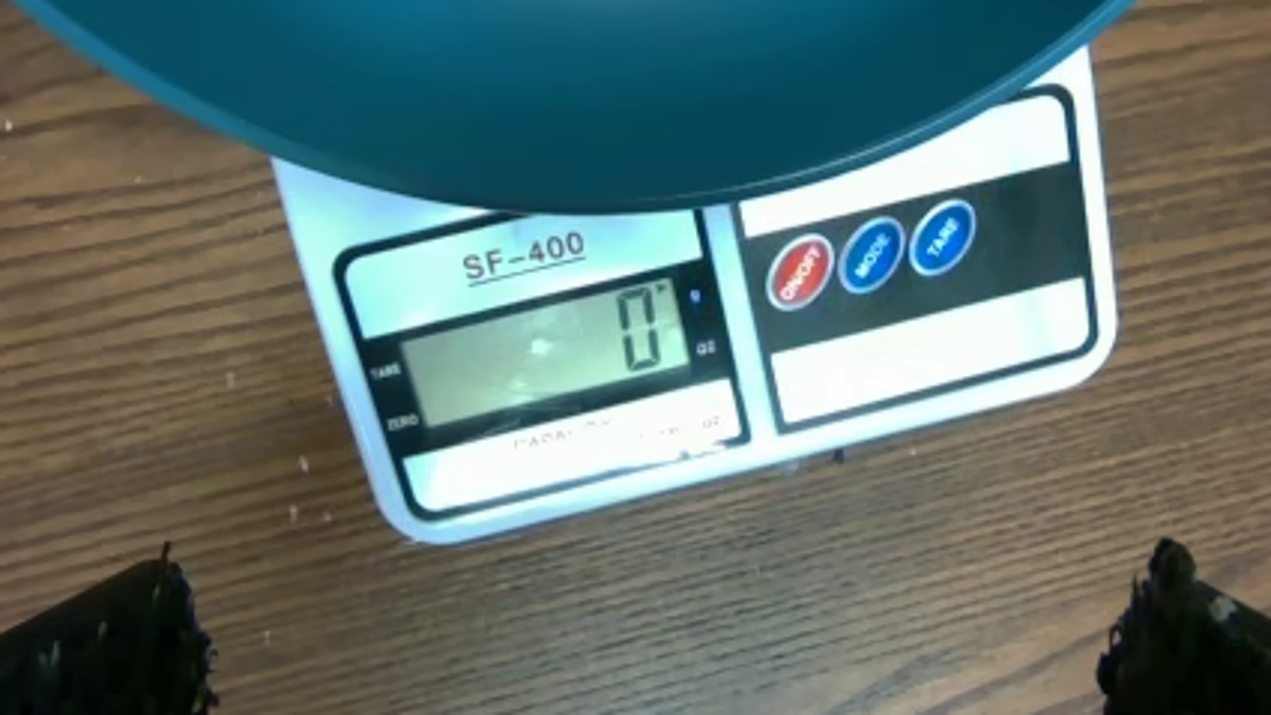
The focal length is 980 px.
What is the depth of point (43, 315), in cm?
19.4
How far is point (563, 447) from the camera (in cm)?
19.0
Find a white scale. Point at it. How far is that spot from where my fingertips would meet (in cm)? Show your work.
Where the fingertips would meet: at (671, 622), depth ≈ 9.5 cm
White scale: at (593, 360), depth ≈ 18.7 cm
Forward = object depth − fingertip depth = 18.7 − 9.5 = 9.2 cm
Right of the fingertips ≈ -1.6 cm
Down from the fingertips ≈ -1.8 cm
Distance = √(forward² + right² + down²) = √(9.2² + (-1.6)² + (-1.8)²) = 9.5 cm
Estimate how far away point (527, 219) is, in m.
0.180
